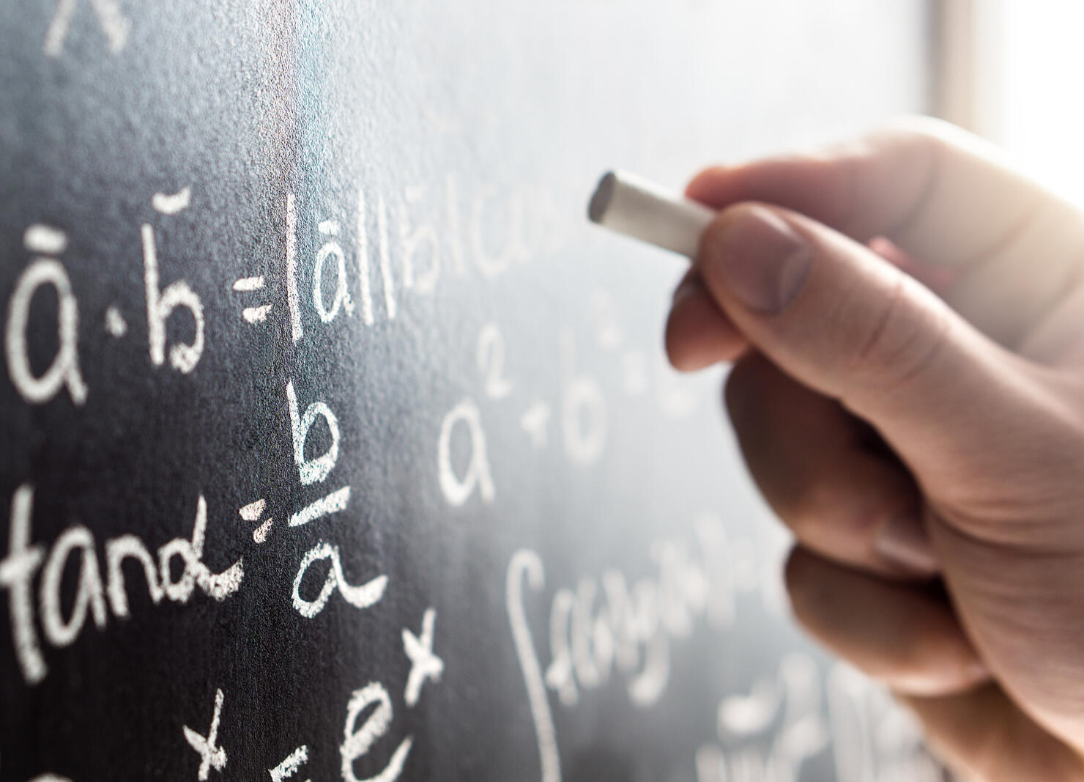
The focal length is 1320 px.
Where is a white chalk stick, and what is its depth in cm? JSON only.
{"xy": [650, 212], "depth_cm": 26.5}
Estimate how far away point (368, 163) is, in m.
0.25
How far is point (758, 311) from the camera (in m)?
0.27
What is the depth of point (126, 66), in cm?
20.5
